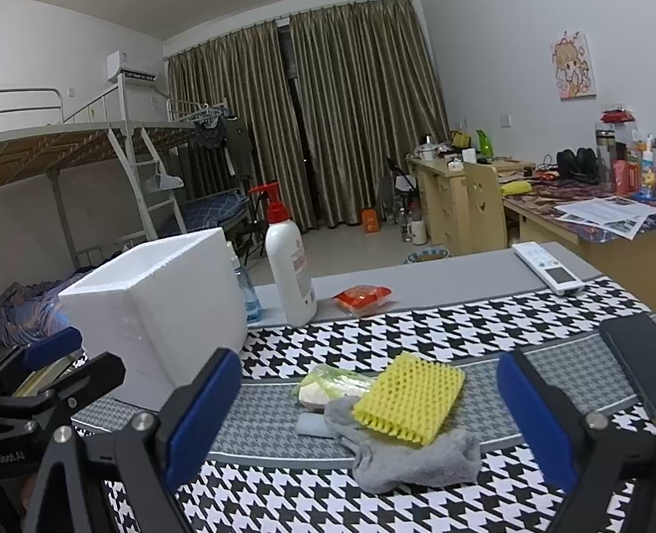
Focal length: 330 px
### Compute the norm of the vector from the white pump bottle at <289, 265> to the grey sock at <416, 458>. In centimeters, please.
28.7

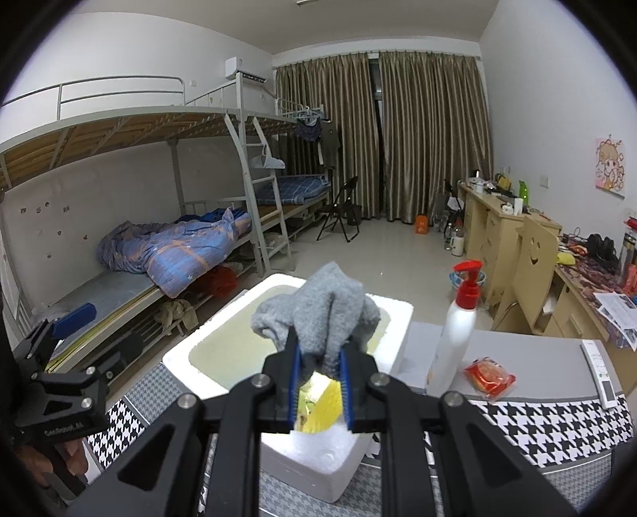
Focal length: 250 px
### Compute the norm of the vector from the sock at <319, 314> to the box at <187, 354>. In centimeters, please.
13.8

